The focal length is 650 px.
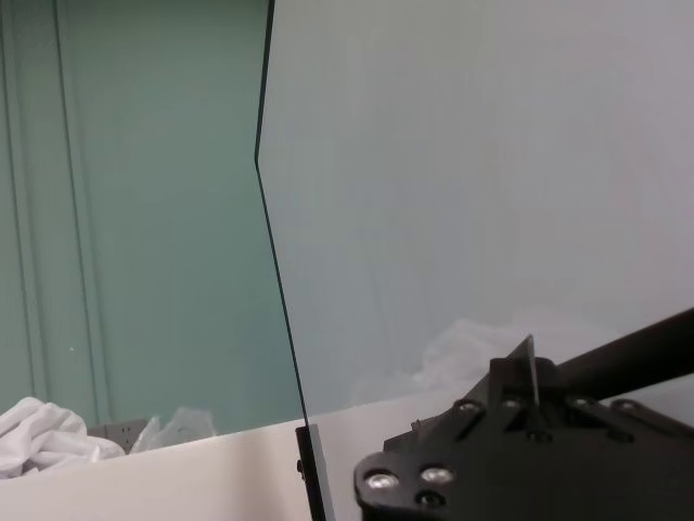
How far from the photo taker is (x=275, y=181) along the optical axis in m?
0.789

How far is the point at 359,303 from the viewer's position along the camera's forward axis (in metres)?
0.490

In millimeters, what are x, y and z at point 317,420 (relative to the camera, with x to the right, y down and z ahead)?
(-46, 173, 755)

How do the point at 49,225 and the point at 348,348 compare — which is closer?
the point at 348,348

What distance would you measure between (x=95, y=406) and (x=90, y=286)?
26.8cm

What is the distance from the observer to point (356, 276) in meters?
0.489

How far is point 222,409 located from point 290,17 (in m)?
1.098

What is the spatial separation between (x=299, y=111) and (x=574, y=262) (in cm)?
41.6

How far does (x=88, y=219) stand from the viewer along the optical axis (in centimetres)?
152.6

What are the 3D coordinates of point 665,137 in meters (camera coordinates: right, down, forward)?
(0.080, -0.034, 0.172)

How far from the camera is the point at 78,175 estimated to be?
155.1cm

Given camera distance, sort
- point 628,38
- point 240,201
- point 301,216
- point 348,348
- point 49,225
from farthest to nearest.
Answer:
point 240,201
point 49,225
point 301,216
point 348,348
point 628,38

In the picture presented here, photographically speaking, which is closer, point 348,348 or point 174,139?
point 348,348

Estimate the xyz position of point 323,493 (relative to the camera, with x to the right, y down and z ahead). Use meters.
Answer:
(-0.040, 0.268, 0.792)

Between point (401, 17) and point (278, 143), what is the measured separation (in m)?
0.427

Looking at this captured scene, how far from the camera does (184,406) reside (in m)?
1.469

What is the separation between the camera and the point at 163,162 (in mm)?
1627

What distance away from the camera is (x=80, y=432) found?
1.276m

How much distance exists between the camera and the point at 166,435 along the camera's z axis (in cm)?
102.3

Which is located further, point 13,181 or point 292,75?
point 13,181

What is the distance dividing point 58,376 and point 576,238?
1406mm

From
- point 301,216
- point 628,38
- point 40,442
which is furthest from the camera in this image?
point 40,442

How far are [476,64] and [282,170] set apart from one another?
48.6 cm
